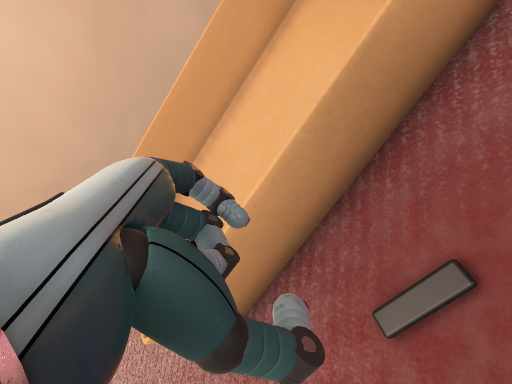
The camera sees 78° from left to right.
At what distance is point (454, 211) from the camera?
1.015ft

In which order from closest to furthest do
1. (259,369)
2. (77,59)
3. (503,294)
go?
(259,369) < (503,294) < (77,59)

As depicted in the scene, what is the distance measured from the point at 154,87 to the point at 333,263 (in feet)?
3.160

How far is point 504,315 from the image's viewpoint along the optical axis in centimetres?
26.0

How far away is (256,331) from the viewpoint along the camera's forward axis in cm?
9.7

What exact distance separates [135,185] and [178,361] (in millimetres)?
540

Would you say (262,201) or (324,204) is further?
(324,204)

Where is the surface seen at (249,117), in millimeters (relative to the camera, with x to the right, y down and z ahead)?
(-12, -141, 593)

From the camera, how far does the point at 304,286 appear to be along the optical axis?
1.329 ft

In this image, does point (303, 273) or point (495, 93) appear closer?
point (495, 93)

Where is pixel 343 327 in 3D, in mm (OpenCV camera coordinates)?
(98, 152, 353)

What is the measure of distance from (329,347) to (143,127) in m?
1.036

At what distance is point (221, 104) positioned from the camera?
25.37 inches

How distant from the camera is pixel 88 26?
3.045ft

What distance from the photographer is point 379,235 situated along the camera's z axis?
0.355 meters

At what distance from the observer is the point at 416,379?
0.951 feet

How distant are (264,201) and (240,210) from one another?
0.185 meters

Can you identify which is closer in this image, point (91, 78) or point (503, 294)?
point (503, 294)

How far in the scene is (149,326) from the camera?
3.06 inches

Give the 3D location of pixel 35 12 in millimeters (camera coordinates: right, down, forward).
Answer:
(-604, -491, 860)

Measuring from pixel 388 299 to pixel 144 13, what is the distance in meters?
1.044

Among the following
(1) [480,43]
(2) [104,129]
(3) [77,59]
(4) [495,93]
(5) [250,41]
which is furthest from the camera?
(2) [104,129]

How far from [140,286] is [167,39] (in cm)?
113.2
